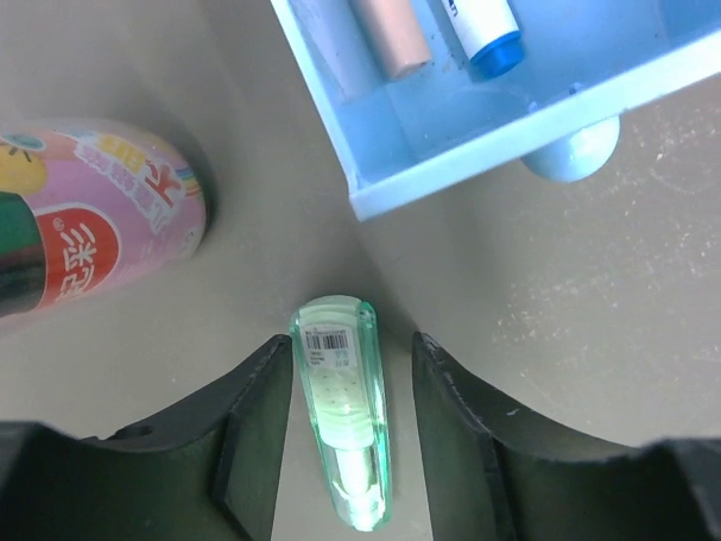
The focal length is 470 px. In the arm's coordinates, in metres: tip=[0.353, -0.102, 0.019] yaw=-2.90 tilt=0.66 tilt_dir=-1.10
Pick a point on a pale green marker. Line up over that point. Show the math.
Pale green marker: at (334, 329)
Going straight down, the gripper lands at: (349, 345)
Offset right in the image: about -0.002 m
Offset up in the image: about 0.010 m
Image right, in the arm's axes = (cos(yaw), sin(yaw)) = (cos(-2.90), sin(-2.90)) = (-0.971, -0.239)
Image up, in the arm's axes = (-sin(yaw), cos(yaw)) = (0.239, -0.971)
Move = offset right * image right + offset up * image up = -0.002 * (-0.971, -0.239) + 0.010 * (0.239, -0.971) = (0.004, -0.009) m
New position = tip + move = (0.353, -0.102) + (0.004, -0.009) = (0.357, -0.111) m
Length of the move = sqrt(0.004^2 + (-0.009)^2) = 0.010 m
Already lined up (within 0.02 m)? 0.010 < 0.02, so yes
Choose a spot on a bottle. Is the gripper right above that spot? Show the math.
Bottle: at (77, 207)
Going straight down, the gripper lands at: (349, 345)
Offset right in the image: about -0.047 m
Offset up in the image: about 0.047 m
Image right, in the arm's axes = (cos(yaw), sin(yaw)) = (cos(-2.90), sin(-2.90)) = (-0.971, -0.239)
Image up, in the arm's axes = (-sin(yaw), cos(yaw)) = (0.239, -0.971)
Move = offset right * image right + offset up * image up = -0.047 * (-0.971, -0.239) + 0.047 * (0.239, -0.971) = (0.057, -0.034) m
New position = tip + move = (0.353, -0.102) + (0.057, -0.034) = (0.410, -0.136) m
Length of the move = sqrt(0.057^2 + (-0.034)^2) = 0.066 m
Lined up (within 0.02 m)? 0.066 >= 0.02, so no
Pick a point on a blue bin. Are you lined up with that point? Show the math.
Blue bin: at (413, 136)
Going straight down, the gripper lands at: (349, 345)
Offset right in the image: about 0.019 m
Offset up in the image: about 0.063 m
Image right, in the arm's axes = (cos(yaw), sin(yaw)) = (cos(-2.90), sin(-2.90)) = (-0.971, -0.239)
Image up, in the arm's axes = (-sin(yaw), cos(yaw)) = (0.239, -0.971)
Move = offset right * image right + offset up * image up = 0.019 * (-0.971, -0.239) + 0.063 * (0.239, -0.971) = (-0.003, -0.066) m
New position = tip + move = (0.353, -0.102) + (-0.003, -0.066) = (0.350, -0.168) m
Length of the move = sqrt((-0.003)^2 + (-0.066)^2) = 0.066 m
Lined up (within 0.02 m)? 0.066 >= 0.02, so no
